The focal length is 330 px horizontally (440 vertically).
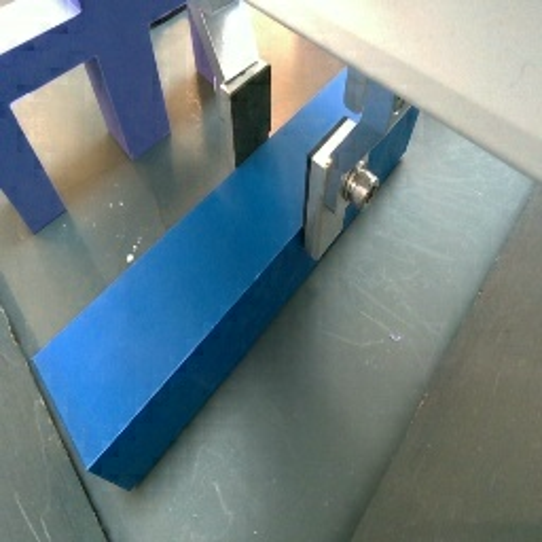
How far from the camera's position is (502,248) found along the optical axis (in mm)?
164

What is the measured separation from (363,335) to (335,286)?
0.075 feet

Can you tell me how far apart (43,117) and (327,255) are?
202 mm

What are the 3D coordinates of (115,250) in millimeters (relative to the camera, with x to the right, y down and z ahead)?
(-80, -8, 175)

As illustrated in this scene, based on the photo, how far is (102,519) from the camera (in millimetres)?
124

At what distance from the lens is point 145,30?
0.562 ft

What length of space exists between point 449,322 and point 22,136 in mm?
214

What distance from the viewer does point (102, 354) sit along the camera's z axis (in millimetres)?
119

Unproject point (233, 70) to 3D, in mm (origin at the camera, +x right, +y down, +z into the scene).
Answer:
(-13, -63, 138)

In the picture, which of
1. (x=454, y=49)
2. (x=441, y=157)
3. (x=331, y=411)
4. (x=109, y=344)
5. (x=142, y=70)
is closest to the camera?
(x=454, y=49)

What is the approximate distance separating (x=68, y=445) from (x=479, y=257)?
0.21m

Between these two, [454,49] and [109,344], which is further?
[109,344]

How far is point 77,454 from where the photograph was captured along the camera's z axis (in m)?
0.13

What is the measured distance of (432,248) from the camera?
0.18m

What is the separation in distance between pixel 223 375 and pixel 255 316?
24mm

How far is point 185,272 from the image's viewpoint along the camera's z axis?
133 millimetres

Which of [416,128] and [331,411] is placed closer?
[331,411]

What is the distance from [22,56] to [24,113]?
0.345 ft

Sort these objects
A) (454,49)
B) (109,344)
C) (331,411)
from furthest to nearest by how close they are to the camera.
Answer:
1. (331,411)
2. (109,344)
3. (454,49)

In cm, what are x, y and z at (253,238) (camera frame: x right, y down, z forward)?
(-0.5, -1.0, 13.9)

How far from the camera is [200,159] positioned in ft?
0.67

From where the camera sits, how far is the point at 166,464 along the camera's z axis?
5.19 inches

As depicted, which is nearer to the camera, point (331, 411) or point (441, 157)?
point (331, 411)
